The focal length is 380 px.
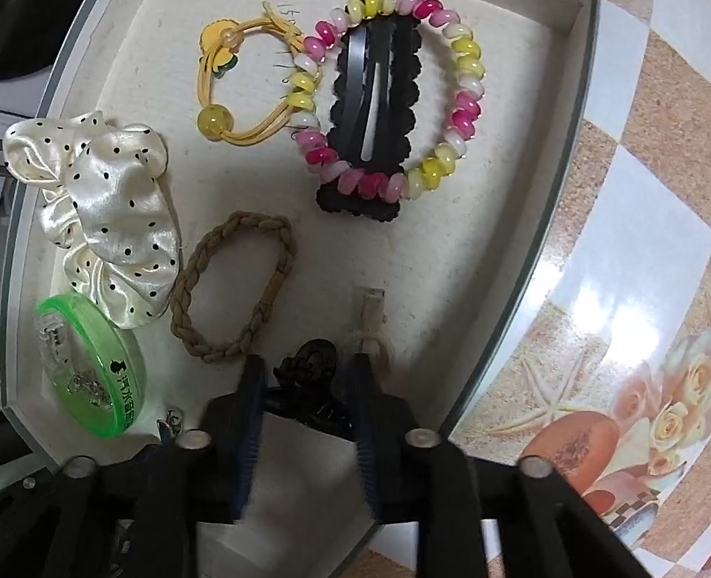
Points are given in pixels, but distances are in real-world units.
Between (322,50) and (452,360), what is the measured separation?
0.367 ft

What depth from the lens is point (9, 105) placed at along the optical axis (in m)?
0.447

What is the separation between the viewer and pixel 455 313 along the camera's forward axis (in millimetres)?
128

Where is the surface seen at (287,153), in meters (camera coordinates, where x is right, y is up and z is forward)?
(-0.024, 0.049, 0.131)

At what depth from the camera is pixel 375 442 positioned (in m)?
0.083

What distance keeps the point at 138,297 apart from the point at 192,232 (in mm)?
37

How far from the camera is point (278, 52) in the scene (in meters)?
0.127

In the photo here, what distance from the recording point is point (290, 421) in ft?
0.475

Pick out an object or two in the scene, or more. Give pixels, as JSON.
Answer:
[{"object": "checked tablecloth", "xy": [658, 195]}]

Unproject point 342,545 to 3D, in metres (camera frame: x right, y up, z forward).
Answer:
(-0.002, -0.108, 0.135)

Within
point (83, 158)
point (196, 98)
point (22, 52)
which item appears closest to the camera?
point (83, 158)

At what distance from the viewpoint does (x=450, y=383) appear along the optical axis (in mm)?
118

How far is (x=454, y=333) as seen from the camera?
128mm

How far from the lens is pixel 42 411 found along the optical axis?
17.4 centimetres

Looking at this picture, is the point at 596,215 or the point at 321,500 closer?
the point at 596,215

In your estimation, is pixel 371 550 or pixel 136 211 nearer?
pixel 136 211

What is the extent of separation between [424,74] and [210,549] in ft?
0.785

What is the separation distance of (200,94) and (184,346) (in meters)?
0.106
